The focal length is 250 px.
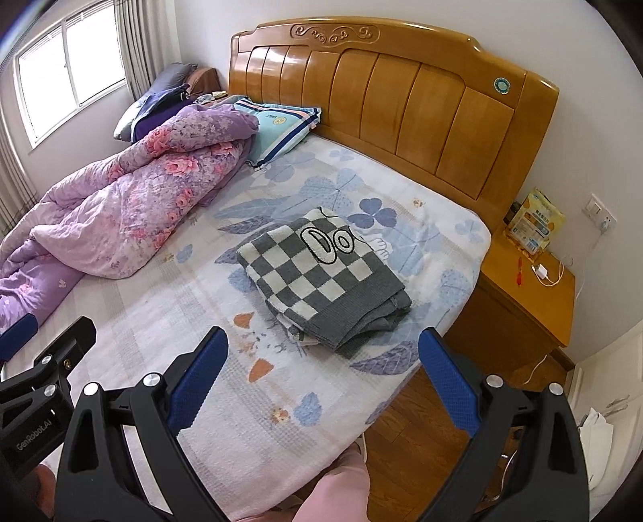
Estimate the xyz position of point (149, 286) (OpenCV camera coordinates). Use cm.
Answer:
(-51.7, 6.4, 62.7)

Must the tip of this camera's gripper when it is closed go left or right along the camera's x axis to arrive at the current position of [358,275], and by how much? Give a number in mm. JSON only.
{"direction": "right", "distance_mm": 87}

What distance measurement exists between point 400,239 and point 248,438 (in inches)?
25.68

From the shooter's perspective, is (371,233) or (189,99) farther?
(189,99)

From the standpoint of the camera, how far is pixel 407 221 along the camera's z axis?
74.5 centimetres

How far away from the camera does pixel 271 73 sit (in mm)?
1021

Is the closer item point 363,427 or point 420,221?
point 363,427

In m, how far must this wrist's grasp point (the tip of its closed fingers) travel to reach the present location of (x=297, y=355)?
0.434

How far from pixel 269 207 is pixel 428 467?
1.242m

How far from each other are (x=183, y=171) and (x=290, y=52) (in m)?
0.810

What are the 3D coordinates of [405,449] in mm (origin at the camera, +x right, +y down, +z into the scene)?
(356, 774, 801)

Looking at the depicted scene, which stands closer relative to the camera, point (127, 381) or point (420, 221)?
point (127, 381)

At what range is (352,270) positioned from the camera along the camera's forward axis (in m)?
0.584

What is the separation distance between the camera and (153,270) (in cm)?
66.2

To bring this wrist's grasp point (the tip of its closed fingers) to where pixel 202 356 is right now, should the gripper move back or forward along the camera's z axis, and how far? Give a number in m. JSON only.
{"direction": "back", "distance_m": 0.034}

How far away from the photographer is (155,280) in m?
0.640

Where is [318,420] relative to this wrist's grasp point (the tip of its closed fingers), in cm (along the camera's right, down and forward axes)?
(-0.5, 28.3, 31.7)

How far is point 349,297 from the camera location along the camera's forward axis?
0.552 metres

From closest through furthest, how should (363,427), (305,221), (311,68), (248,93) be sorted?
(363,427) < (305,221) < (311,68) < (248,93)

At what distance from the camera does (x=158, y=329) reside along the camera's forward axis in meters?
0.552

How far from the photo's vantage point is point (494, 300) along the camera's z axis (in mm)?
665

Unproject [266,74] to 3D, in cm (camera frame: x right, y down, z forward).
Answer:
(-29.5, -104.3, 104.8)

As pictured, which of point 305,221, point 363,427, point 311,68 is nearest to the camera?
point 363,427

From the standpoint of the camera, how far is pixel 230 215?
2.578 feet

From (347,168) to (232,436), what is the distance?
92.2 cm

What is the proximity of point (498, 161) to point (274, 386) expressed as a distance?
877mm

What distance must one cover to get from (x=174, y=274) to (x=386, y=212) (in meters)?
0.681
